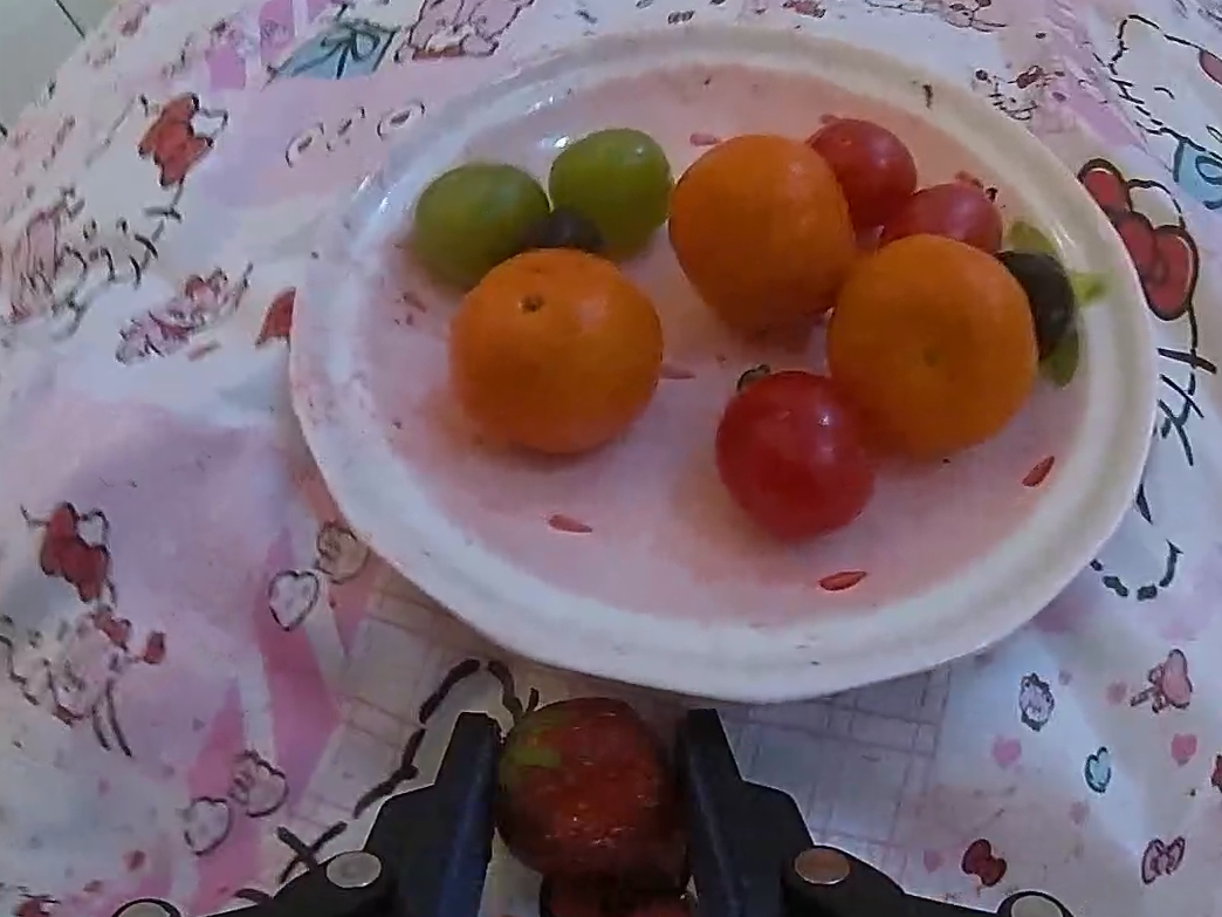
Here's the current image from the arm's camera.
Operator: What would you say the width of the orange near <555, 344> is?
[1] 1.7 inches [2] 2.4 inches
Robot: 1
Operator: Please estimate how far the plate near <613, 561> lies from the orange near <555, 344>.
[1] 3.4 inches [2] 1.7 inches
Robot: 2
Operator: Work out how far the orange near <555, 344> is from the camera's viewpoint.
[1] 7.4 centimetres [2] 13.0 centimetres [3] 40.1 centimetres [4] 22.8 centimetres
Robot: 2
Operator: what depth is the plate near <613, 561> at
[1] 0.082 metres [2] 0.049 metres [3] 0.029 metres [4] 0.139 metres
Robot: 4
